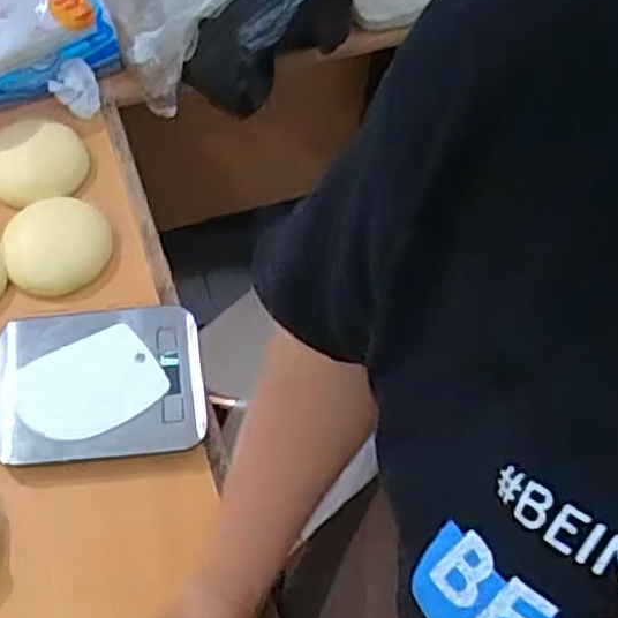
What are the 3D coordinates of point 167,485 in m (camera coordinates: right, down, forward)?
(-0.112, 0.138, 0.597)

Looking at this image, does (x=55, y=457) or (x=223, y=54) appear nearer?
(x=55, y=457)

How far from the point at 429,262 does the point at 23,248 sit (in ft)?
1.69

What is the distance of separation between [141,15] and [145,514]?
1.706ft

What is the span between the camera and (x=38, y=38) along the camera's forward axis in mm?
734

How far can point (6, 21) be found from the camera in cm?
71.3

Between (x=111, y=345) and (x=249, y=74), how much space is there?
329 millimetres

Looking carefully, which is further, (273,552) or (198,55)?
(198,55)

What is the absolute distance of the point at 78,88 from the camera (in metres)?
0.78

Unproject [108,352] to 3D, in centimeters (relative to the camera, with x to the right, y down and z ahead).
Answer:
(-16.8, 3.6, 62.8)

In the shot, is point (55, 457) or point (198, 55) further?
point (198, 55)

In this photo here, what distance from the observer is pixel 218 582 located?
1.635 feet

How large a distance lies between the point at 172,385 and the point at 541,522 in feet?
1.41

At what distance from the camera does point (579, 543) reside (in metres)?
0.23

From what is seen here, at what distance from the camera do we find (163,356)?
0.64 meters

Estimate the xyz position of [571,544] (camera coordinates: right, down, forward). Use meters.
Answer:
(0.068, 0.063, 0.226)

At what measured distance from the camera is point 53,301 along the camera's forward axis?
2.216ft

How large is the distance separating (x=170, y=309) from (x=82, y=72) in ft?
0.97

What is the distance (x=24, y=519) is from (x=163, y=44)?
0.48 metres

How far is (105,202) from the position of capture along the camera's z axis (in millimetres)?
732

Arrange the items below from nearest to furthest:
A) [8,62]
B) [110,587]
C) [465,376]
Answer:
[465,376] → [110,587] → [8,62]

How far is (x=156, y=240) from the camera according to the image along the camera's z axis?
725mm

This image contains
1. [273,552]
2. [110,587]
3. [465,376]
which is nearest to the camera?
[465,376]
